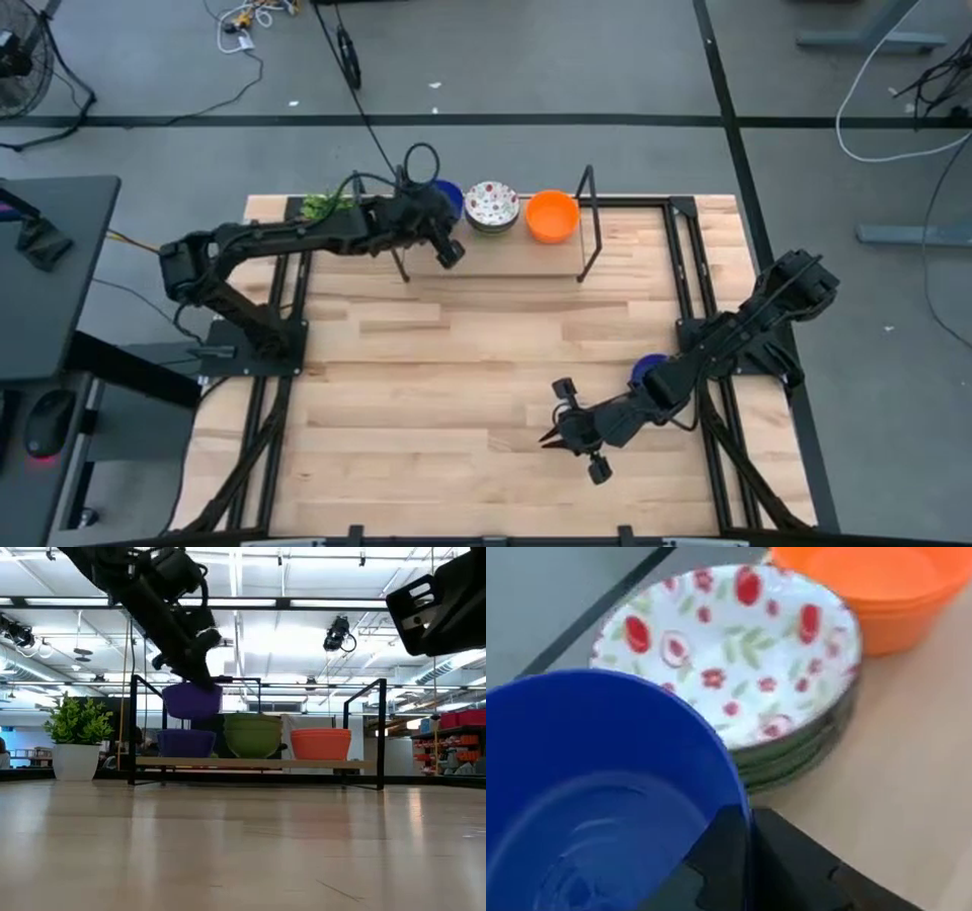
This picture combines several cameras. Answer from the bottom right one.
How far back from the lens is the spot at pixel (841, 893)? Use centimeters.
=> Estimated at 6.3 centimeters.
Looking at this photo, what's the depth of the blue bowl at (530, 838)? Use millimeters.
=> It's about 146 millimeters away.
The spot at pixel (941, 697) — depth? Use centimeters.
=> Its depth is about 26.9 centimeters.
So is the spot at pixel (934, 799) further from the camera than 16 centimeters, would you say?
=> yes
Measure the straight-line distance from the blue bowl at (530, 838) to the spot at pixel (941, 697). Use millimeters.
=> It comes to 232 millimeters.
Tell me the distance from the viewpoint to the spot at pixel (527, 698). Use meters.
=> The depth is 0.133 meters.
